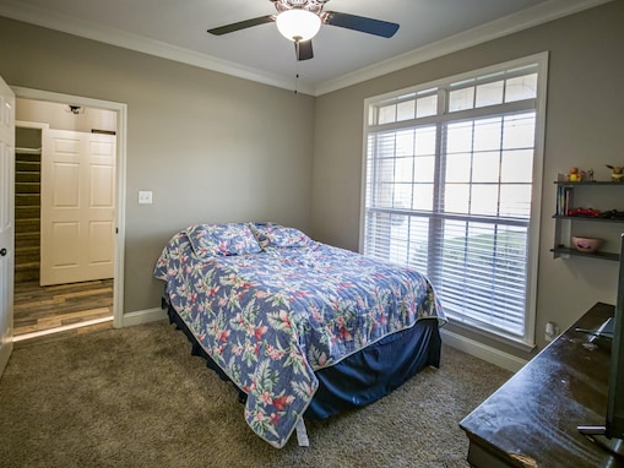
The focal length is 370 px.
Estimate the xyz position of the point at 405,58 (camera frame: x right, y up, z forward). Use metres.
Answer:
(0.87, 1.67, 3.52)

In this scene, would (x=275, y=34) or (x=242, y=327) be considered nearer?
(x=242, y=327)

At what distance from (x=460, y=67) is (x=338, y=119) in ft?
4.90

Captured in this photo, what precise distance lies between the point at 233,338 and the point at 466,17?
284cm

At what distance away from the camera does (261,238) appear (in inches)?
143

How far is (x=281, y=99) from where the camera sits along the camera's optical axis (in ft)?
14.2

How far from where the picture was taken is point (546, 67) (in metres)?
2.67

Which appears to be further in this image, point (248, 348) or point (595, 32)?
point (595, 32)

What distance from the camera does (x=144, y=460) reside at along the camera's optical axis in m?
1.76

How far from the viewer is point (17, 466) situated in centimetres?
166

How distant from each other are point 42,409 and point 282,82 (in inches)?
149

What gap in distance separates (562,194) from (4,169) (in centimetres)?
377

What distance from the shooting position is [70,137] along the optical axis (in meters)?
4.75

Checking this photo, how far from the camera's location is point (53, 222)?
4656mm

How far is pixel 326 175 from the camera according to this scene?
4514mm

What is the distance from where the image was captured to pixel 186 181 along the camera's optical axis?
12.1ft

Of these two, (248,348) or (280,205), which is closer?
(248,348)

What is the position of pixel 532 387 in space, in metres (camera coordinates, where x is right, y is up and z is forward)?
(0.65, -0.45, 1.10)

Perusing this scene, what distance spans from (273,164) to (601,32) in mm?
3033

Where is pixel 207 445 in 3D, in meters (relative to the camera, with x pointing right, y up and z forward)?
(-0.55, -1.12, 1.90)

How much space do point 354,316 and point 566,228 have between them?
1643 millimetres

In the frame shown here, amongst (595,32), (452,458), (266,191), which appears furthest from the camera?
(266,191)

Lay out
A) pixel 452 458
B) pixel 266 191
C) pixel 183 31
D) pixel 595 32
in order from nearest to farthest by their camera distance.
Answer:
pixel 452 458 < pixel 595 32 < pixel 183 31 < pixel 266 191
